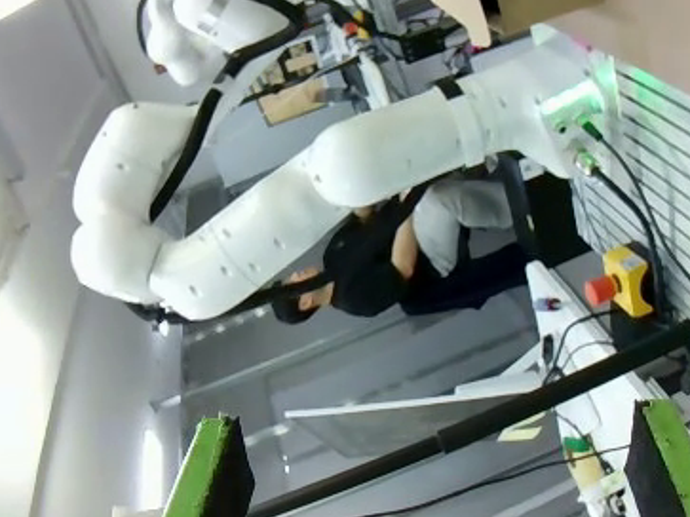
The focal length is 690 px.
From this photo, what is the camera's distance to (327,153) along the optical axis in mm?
827

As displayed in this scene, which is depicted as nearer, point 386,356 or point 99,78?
point 386,356

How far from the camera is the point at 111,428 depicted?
142.85 inches

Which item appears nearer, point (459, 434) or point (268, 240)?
point (459, 434)

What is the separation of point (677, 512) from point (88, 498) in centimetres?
348.6

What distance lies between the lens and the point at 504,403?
62.2 cm

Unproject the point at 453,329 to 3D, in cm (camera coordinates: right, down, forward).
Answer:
(67.4, 44.7, 428.0)

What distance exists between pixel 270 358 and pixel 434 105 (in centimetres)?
383.9

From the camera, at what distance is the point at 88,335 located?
149.69 inches

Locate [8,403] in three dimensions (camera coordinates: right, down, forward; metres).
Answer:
(-1.496, 0.639, 2.778)

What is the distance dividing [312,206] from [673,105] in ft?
1.471

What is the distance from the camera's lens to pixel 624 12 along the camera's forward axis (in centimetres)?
45.5

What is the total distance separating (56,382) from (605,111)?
3.132m

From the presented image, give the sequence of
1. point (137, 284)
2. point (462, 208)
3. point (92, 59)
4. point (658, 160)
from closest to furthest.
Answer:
point (658, 160) → point (137, 284) → point (462, 208) → point (92, 59)

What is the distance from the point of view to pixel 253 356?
4607 millimetres

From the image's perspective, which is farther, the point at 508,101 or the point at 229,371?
the point at 229,371

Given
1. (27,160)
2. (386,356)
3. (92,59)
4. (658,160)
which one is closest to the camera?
(658,160)

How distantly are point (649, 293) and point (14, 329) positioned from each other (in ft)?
9.696

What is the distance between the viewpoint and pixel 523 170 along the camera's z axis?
7.670 feet

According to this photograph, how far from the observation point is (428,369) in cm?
409.1

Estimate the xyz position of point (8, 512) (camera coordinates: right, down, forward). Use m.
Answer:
(-1.378, 1.021, 2.456)

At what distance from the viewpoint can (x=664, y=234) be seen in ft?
2.761

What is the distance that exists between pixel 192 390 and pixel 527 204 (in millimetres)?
2946
